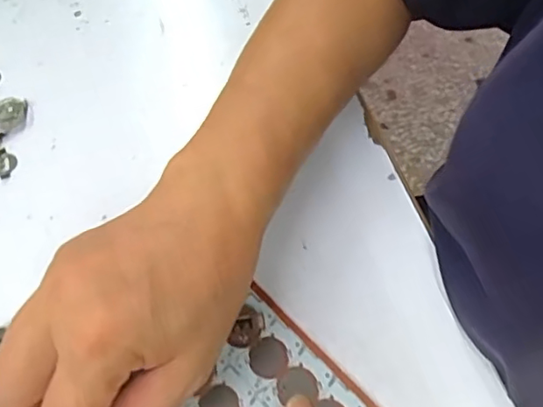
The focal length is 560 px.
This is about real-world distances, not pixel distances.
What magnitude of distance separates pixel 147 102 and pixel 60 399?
0.666 feet

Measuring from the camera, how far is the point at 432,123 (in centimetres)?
130.0

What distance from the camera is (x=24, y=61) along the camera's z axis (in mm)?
384

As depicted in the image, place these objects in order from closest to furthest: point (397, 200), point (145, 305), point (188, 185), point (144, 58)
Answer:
1. point (145, 305)
2. point (188, 185)
3. point (397, 200)
4. point (144, 58)

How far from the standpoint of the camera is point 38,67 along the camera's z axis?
38.2 centimetres

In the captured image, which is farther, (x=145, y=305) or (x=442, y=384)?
(x=442, y=384)

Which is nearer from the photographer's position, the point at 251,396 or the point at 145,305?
the point at 145,305

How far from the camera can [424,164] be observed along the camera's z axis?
4.135 feet

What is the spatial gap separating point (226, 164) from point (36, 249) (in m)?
0.130

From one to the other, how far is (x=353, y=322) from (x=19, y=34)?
1.039 feet

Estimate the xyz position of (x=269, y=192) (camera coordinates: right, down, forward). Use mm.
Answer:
(-2, -6, 257)

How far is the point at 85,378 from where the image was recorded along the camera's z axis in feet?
0.687

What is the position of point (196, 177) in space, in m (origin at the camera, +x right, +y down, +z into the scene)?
(-0.034, -0.013, 0.251)

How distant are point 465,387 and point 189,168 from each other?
0.502ft

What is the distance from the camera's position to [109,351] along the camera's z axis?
0.210 meters

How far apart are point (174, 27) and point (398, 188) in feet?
0.676

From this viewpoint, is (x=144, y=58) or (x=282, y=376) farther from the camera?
(x=144, y=58)

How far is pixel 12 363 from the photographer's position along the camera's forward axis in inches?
8.46

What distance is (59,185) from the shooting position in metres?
0.330

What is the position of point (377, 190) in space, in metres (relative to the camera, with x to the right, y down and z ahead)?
(0.058, -0.009, 0.324)

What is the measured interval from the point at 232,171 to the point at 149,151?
11.2cm

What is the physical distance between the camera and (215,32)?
0.396 m

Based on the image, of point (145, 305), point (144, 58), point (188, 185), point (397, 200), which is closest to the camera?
point (145, 305)
